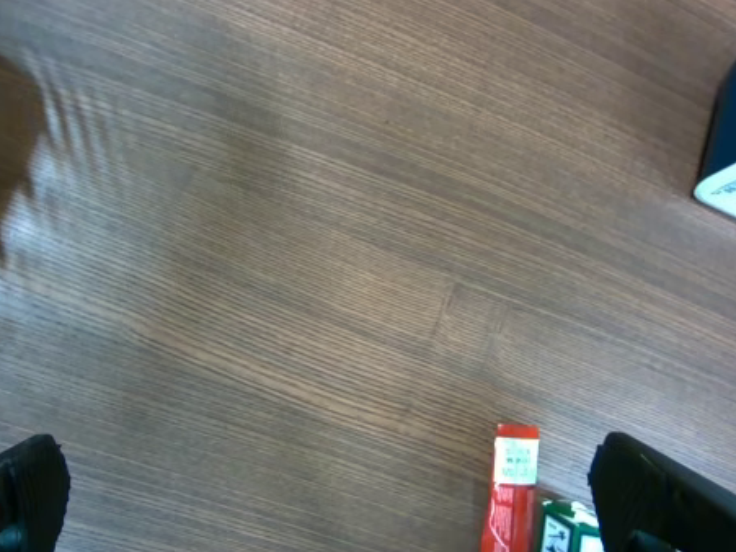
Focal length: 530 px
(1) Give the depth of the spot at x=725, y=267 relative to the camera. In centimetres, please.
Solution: About 37.1 cm.
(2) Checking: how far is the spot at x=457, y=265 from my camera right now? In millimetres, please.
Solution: About 324 mm.
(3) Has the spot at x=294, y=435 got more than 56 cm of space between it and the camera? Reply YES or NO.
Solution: NO.
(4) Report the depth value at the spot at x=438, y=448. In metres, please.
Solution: About 0.306 m.
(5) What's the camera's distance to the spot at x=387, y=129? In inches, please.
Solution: About 12.8 in.
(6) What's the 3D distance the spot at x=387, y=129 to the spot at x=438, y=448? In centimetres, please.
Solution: About 19.1 cm.
